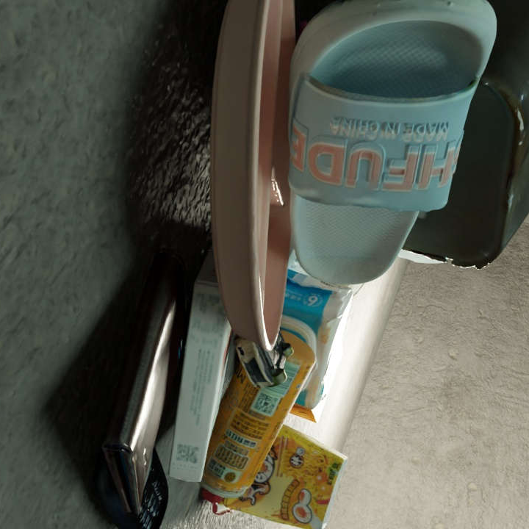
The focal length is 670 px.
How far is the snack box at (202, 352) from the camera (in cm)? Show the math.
Edge pixels: (212, 252), (181, 480)
True size: about 16.4 cm
Size in pixels = sqrt((212 - 181)^2 + (480 - 252)^2) = 230 px
Depth = focal length * true size / size in pixels = 670 * 16.4 / 230 = 47.8 cm
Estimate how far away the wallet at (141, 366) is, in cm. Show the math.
Edge pixels: (176, 253), (118, 494)
True size: about 14.0 cm
Size in pixels = sqrt((176 - 118)^2 + (494 - 253)^2) = 248 px
Depth = focal length * true size / size in pixels = 670 * 14.0 / 248 = 37.8 cm
